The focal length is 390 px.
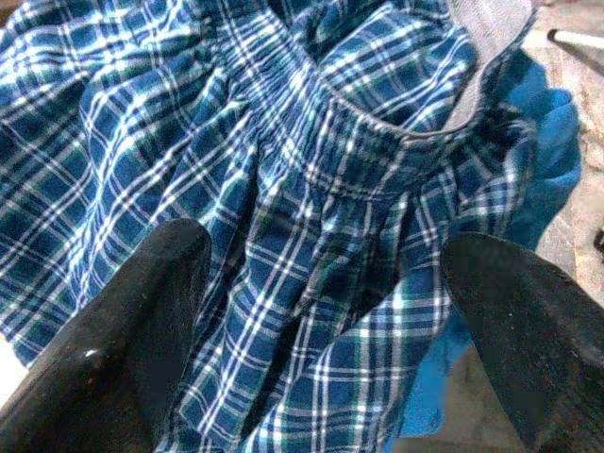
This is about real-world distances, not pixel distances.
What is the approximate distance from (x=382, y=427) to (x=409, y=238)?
0.215 feet

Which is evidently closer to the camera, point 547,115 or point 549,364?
point 549,364

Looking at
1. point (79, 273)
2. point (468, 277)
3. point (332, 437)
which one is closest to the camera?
point (468, 277)

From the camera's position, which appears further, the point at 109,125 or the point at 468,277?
the point at 109,125

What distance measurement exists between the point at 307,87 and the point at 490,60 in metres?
0.073

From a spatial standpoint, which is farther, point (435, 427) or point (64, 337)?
point (435, 427)

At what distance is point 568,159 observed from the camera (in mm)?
177

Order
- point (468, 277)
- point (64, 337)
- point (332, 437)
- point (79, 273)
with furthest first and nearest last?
point (79, 273) > point (332, 437) > point (468, 277) > point (64, 337)

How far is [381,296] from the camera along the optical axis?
138 mm

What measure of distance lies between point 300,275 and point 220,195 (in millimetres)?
42

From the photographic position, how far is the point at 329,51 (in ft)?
0.520

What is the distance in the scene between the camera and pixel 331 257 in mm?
135

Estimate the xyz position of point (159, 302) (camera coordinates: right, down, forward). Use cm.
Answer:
(-2.5, 1.3, 6.6)

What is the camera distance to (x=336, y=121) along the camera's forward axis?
127 mm

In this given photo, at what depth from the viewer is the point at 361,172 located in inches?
5.14

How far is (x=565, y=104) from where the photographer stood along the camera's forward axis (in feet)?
0.590

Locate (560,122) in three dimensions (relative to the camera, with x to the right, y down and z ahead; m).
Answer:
(0.118, -0.048, 0.176)

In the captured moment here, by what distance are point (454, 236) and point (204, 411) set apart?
0.110m

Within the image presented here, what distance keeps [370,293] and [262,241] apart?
43 millimetres

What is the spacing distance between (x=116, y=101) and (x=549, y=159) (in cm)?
18.8

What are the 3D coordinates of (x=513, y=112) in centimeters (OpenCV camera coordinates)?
(7.9, -4.3, 14.4)

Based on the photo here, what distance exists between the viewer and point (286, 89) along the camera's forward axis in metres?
0.143

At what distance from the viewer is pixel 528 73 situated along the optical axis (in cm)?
18.5
